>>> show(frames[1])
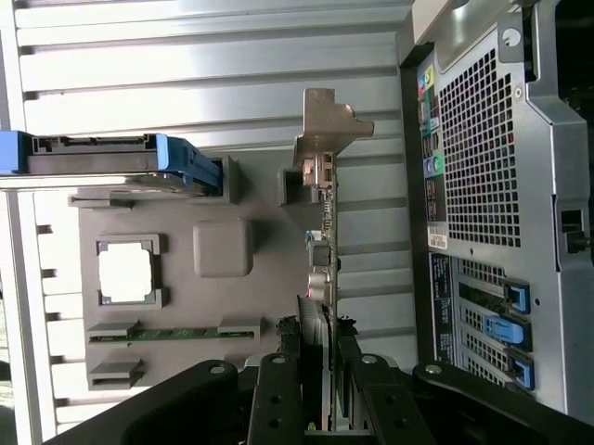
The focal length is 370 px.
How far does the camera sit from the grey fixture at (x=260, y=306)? 32.7 centimetres
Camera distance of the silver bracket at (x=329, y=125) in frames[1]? 12.5 centimetres
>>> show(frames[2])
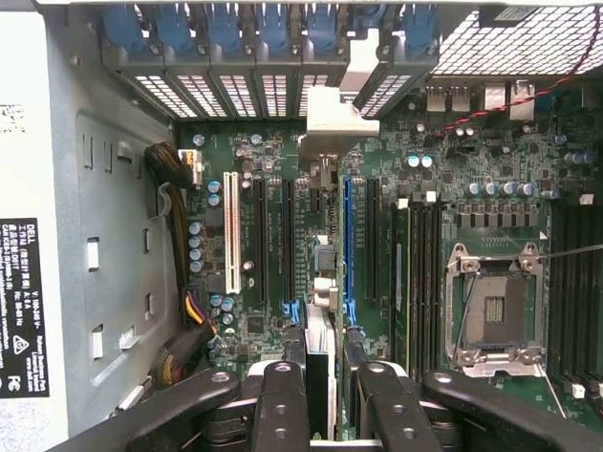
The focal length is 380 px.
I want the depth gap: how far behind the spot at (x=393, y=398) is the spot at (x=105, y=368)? 7.5 centimetres
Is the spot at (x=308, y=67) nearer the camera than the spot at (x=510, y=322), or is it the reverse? the spot at (x=308, y=67)
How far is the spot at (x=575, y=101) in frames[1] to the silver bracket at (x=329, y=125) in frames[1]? 30.4 centimetres
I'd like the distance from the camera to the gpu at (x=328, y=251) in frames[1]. 15.1 centimetres
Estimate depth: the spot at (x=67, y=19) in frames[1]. 32.7 centimetres
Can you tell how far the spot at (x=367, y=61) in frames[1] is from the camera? 32.7 centimetres
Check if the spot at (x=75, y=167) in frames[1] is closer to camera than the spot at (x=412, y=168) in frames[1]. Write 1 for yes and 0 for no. 1
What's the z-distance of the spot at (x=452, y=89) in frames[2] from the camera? 26.2 centimetres
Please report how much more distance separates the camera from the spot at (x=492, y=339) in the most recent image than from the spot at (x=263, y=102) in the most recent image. 5.7 centimetres
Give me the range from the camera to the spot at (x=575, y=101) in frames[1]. 31.1 centimetres
